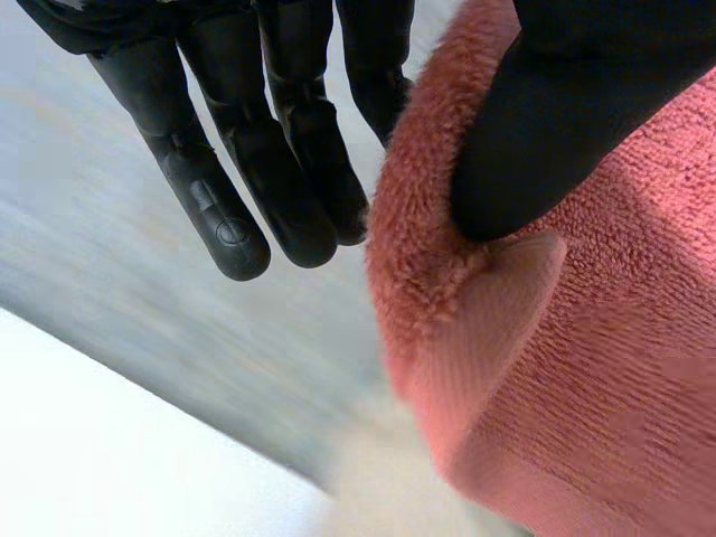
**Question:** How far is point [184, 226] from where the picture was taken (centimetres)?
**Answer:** Approximately 50.3 centimetres

